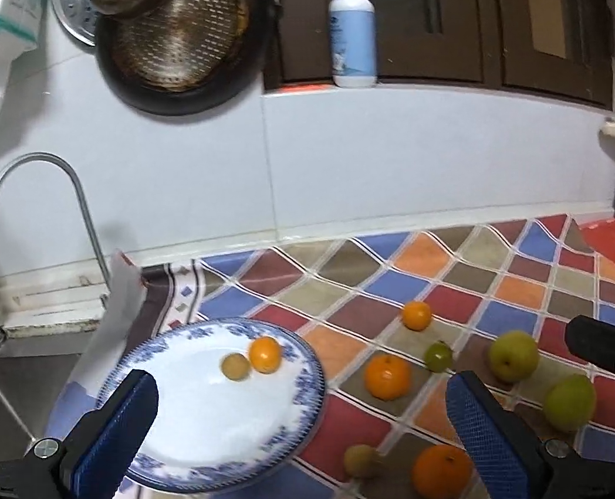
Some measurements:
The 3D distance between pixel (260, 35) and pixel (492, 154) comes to 38.4 cm.
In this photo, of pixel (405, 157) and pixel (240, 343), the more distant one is pixel (405, 157).
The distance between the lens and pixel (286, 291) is 46.7 cm.
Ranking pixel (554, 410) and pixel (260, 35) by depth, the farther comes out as pixel (260, 35).
